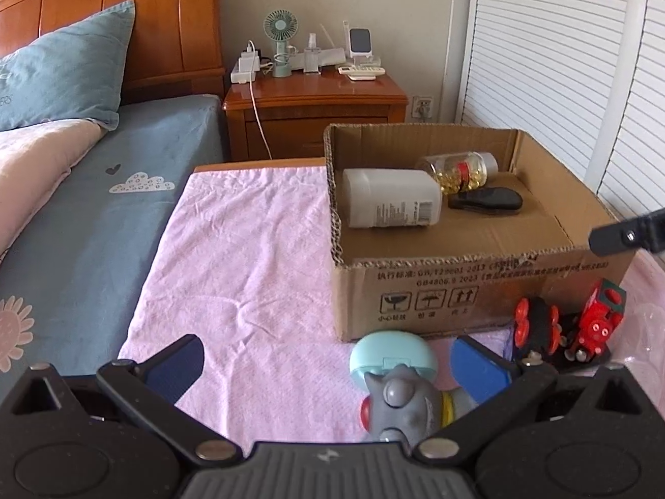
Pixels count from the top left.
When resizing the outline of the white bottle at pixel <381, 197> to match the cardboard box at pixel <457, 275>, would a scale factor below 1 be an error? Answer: yes
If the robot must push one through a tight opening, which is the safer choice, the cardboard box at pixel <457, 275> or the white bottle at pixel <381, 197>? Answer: the white bottle
